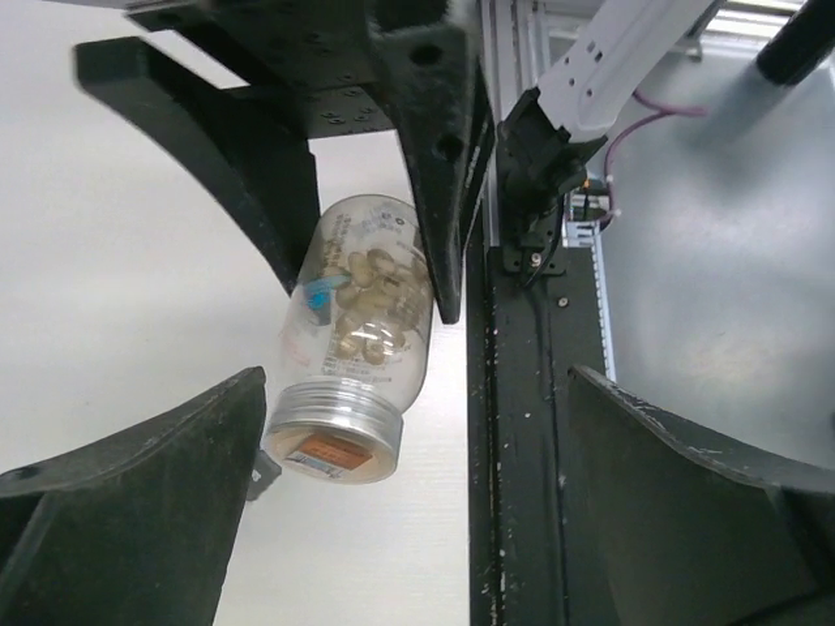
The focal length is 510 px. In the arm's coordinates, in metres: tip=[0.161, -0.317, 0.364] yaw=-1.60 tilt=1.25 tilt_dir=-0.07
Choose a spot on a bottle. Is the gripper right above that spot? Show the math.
Bottle: pixel (355, 333)
Going straight down, the gripper lands at: (412, 386)
Offset right in the image ≈ -0.018 m
Offset up in the image ≈ 0.014 m
Image right, in the arm's axes = (cos(yaw), sin(yaw)) = (cos(-1.60), sin(-1.60)) = (-0.029, -1.000)
Image up, in the arm's axes = (-sin(yaw), cos(yaw)) = (1.000, -0.029)
Move = offset right * image right + offset up * image up = -0.018 * (-0.029, -1.000) + 0.014 * (1.000, -0.029) = (0.015, 0.018) m
Goal = tip + move = (0.161, -0.317) + (0.015, 0.018) = (0.176, -0.299) m
Distance to move = sqrt(0.015^2 + 0.018^2) = 0.023 m
Lined up (within 0.02 m)? 0.023 >= 0.02, so no
